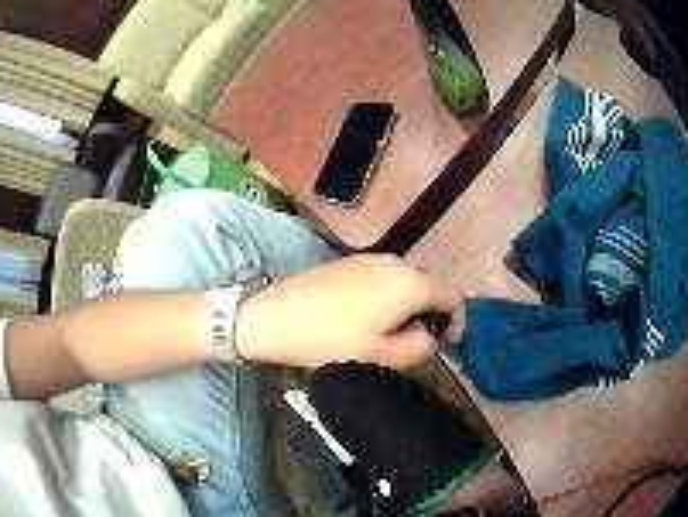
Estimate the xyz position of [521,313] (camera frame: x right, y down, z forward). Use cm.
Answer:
(16.0, 4.4, 21.7)

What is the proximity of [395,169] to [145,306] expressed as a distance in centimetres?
31.8

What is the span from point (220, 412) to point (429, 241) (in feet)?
1.023

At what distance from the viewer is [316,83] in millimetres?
455

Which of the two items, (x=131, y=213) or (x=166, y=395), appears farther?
(x=131, y=213)

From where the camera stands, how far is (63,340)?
0.165 m

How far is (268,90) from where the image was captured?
0.534 metres

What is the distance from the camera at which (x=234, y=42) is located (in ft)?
2.770

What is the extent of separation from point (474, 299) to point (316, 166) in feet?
0.933

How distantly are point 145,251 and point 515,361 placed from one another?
384mm

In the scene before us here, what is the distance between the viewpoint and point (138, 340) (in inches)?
6.88

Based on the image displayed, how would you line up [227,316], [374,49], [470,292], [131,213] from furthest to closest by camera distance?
[131,213]
[374,49]
[470,292]
[227,316]

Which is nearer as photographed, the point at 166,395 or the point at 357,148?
the point at 166,395

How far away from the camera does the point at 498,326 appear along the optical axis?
0.216 metres

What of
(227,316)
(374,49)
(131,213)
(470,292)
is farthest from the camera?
(131,213)

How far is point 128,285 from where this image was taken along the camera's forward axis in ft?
0.779

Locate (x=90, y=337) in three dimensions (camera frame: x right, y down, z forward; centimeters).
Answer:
(-23.9, 7.3, 17.2)

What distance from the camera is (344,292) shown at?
6.66 inches

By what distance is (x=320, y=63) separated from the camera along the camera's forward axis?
0.470 meters

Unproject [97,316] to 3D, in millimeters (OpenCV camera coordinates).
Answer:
(-234, 53, 180)

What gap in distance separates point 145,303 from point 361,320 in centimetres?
18.5

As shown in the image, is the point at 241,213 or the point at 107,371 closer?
the point at 107,371
